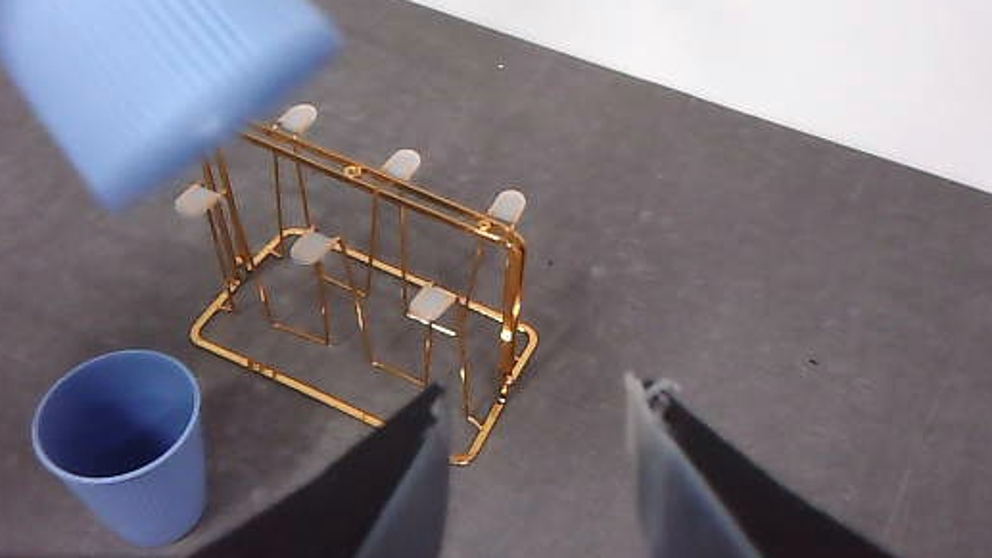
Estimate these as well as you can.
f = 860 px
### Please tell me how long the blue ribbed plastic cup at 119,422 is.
I'd say 11.3 centimetres.

